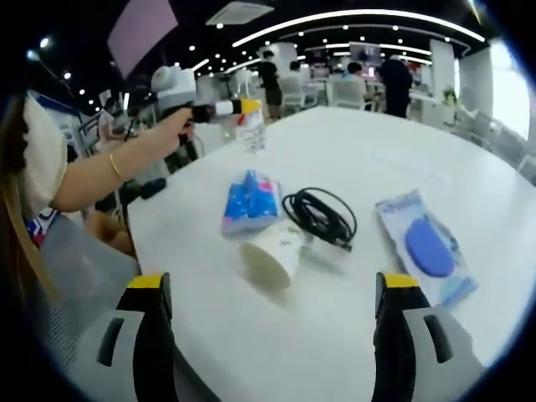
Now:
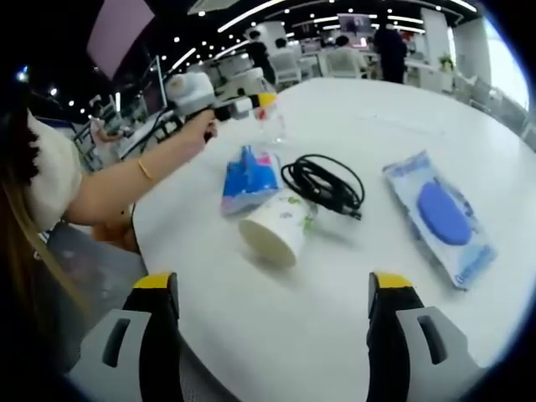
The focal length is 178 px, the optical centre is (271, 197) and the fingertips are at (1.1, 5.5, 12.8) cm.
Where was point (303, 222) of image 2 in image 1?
[300, 250]
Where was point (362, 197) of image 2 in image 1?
[354, 230]
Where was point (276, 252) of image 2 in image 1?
[273, 275]
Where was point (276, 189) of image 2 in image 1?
[276, 216]
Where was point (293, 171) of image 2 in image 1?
[294, 202]
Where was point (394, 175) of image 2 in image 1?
[385, 211]
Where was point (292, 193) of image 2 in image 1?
[292, 223]
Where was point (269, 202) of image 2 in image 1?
[270, 229]
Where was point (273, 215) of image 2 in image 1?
[274, 242]
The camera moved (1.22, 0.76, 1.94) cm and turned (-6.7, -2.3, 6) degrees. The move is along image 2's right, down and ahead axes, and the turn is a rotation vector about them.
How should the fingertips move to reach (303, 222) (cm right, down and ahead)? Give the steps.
Match in image 1: (300, 250)
Lens distortion: small
Without the rotation = (300, 250) rotated by (6.7, 2.3, -6) degrees = (311, 225)
Parallax in x = 311 - 303 = 8 px, too small to triangulate
Depth ≈ 17.4 cm
Right of the camera = (x - centre x) * depth / focal length = (303 - 271) * 17.4 / 178 = 3.1 cm
Down from the camera = (y - centre y) * depth / focal length = (222 - 197) * 17.4 / 178 = 2.4 cm
Offset = (right, down, depth) - fingertips = (3.1, 2.4, 17.4) - (1.1, 5.5, 12.8) = (2.0, -3.1, 4.6) cm
Between the fingers? no
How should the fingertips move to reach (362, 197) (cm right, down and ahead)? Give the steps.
Match in image 1: (354, 230)
Lens distortion: small
Without the rotation = (354, 230) rotated by (6.7, 2.3, -6) degrees = (364, 200)
Parallax in y = 200 - 197 = 3 px, too small to triangulate
Depth ≈ 21.1 cm
Right of the camera ≈ 11.8 cm
Down from the camera ≈ 0.0 cm
Offset = (right, down, depth) - fingertips = (11.8, 0.0, 21.1) - (1.1, 5.5, 12.8) = (10.7, -5.5, 8.3) cm
Between the fingers? no
